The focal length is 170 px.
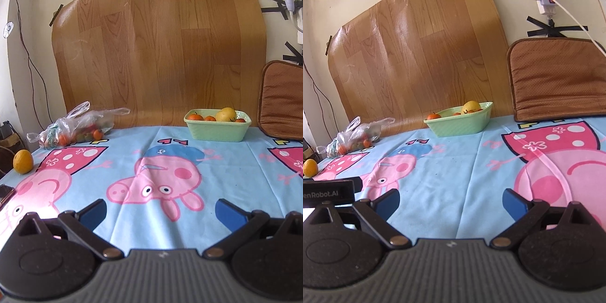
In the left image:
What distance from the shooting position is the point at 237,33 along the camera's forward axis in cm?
38.1

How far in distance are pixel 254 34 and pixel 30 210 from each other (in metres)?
0.707

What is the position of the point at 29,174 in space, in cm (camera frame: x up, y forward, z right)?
(-5.4, 36.9, -32.2)

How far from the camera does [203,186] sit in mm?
261

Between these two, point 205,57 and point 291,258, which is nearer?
point 291,258

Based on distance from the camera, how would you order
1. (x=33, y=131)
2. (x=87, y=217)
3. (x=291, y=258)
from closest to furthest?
(x=291, y=258) → (x=87, y=217) → (x=33, y=131)

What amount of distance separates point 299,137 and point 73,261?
0.527 meters

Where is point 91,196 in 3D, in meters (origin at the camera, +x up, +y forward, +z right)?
(-0.074, 0.273, -0.102)

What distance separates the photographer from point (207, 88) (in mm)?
514

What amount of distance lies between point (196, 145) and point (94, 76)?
1.468 feet

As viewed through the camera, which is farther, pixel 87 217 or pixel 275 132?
pixel 275 132

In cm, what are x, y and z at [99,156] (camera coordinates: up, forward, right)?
(-1.1, 40.4, -12.5)

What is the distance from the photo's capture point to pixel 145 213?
227mm

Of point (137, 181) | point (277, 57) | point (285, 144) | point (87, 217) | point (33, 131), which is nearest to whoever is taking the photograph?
point (87, 217)

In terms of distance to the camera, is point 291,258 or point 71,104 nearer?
point 291,258

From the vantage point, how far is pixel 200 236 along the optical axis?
7.14 inches

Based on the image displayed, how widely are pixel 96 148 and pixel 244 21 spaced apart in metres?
0.575

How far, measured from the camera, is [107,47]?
511 millimetres

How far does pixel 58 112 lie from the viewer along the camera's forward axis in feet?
2.241

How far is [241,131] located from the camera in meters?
0.371

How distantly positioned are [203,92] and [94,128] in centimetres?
36.5

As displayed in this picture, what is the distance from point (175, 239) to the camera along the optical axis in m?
0.181

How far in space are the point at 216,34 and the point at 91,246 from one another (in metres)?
0.561
